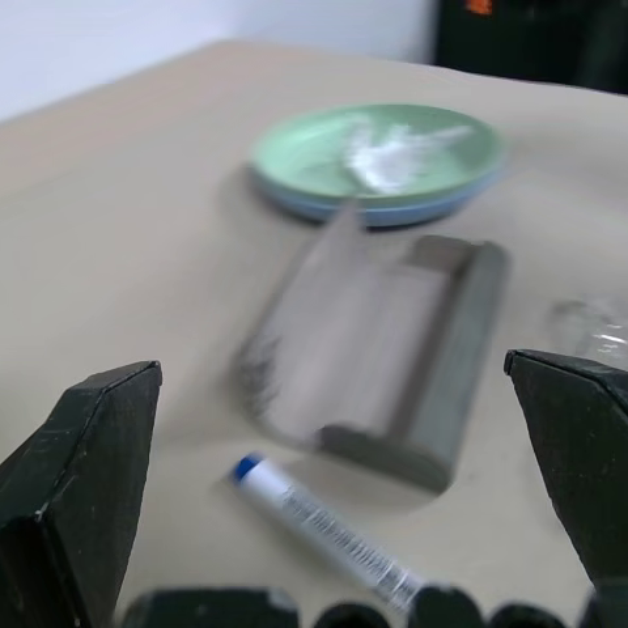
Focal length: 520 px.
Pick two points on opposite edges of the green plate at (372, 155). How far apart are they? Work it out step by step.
True span ≈ 16.4 cm
Edges: (253, 155), (503, 155)
Span in the image = 503 - 253 = 250 px
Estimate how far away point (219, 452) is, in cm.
21.1
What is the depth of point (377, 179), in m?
0.36
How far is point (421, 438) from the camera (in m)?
0.18
